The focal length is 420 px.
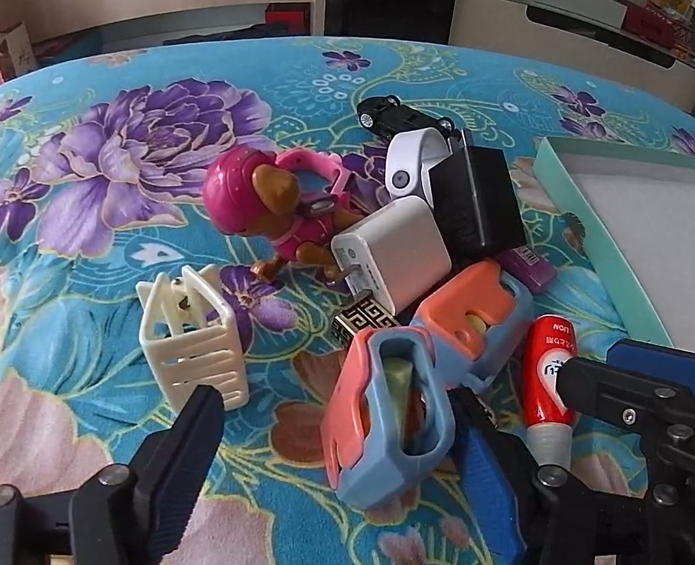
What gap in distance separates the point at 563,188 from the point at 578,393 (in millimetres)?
156

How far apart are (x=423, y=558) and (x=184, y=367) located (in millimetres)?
107

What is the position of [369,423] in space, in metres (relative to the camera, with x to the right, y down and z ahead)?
(0.006, 0.036, 0.101)

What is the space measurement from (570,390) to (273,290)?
13.5 cm

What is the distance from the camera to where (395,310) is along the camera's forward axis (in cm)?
17.4

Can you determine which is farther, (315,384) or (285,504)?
(315,384)

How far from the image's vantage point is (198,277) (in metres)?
0.135

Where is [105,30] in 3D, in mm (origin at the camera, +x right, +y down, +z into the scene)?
(-975, -1032, 1260)

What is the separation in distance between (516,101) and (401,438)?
1.157 ft

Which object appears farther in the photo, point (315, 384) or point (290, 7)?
point (290, 7)

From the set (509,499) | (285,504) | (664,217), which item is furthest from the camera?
(664,217)

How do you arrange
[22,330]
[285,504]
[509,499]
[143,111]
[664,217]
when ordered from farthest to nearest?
1. [143,111]
2. [664,217]
3. [22,330]
4. [285,504]
5. [509,499]

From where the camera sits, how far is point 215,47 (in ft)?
1.237

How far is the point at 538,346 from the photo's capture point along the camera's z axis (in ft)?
0.542

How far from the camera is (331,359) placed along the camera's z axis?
0.574ft

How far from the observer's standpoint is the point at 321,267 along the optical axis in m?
0.205

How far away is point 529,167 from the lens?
0.917 ft

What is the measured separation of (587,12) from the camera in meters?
1.104

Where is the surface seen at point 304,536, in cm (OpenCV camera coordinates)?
(-1.4, 8.9, 12.7)

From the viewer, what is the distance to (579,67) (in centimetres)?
123.5

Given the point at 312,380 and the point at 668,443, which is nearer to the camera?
the point at 668,443

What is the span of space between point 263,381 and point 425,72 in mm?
321

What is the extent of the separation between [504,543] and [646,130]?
1.535 feet
